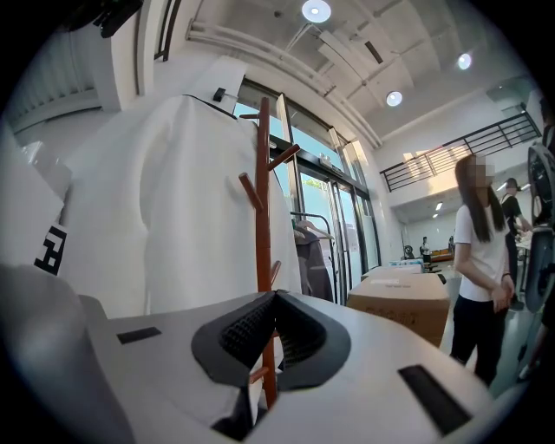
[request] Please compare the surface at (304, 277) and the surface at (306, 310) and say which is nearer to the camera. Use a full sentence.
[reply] Of the surface at (304, 277) and the surface at (306, 310), the shallower in depth is the surface at (306, 310).
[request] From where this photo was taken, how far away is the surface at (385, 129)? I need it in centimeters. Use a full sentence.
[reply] The picture puts the surface at (385, 129) at a depth of 300.6 centimetres.
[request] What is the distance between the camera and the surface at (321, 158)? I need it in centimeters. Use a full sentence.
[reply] Judging by eye, the surface at (321, 158) is 203.3 centimetres from the camera.
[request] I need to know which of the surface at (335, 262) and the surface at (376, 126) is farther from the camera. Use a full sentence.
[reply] For the surface at (335, 262) versus the surface at (376, 126), the deeper object is the surface at (376, 126).
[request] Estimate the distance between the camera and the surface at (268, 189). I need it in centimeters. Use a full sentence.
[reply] The estimated depth of the surface at (268, 189) from the camera is 28.9 centimetres.
